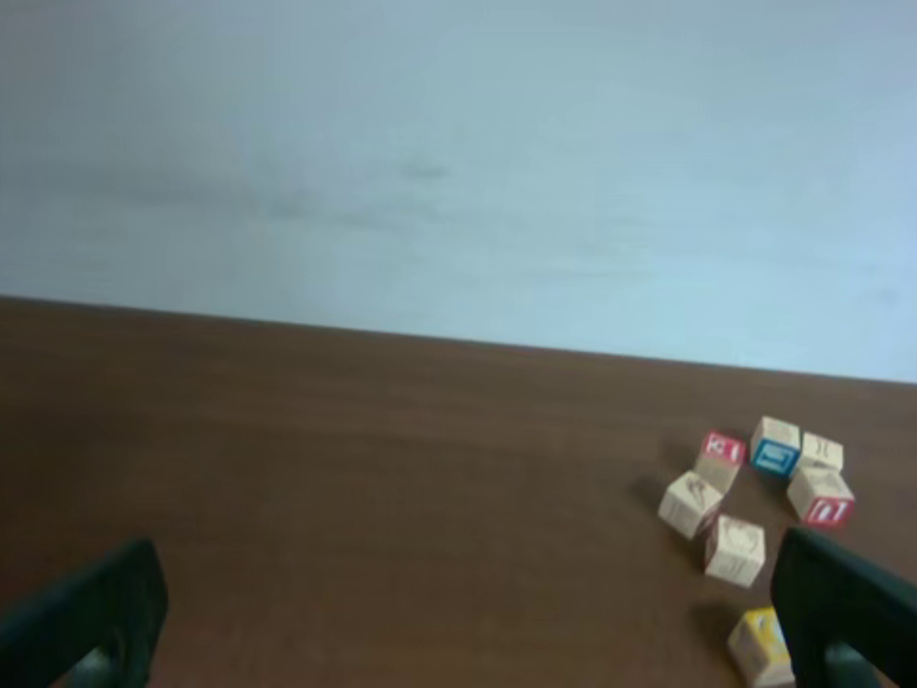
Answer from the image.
**If the photo is revealed on screen with an upward wipe, which of the yellow-faced cube at (753, 643) or the teal-blue-faced cube at (774, 438) shows up first?**
the yellow-faced cube

**To put the teal-blue-faced cube at (774, 438) dead centre, is aiming the camera a bit more to the right the correct fix?**
yes

**If the camera had to face the block at (690, 499) squarely, which way would it rotate, left or right?**
right

